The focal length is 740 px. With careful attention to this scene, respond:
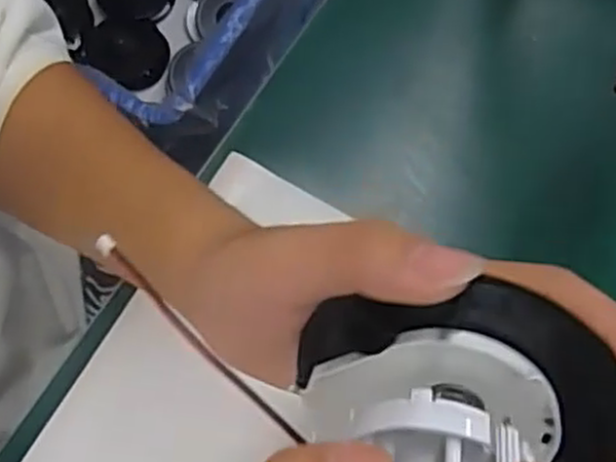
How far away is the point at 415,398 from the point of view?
0.210 metres

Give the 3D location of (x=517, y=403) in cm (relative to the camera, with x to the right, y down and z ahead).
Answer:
(5.9, 4.8, 22.5)

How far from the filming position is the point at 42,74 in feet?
1.214

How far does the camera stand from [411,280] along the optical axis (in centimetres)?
19.7

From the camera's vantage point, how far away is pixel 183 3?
95.6 cm

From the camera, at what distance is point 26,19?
38.1 centimetres

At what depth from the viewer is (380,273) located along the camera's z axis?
0.202 m

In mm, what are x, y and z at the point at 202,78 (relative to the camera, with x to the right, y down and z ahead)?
(-100, -143, 677)

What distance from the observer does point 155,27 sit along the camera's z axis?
94.2cm

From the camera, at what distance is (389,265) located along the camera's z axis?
7.84 inches

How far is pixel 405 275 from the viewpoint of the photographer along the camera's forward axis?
198 mm
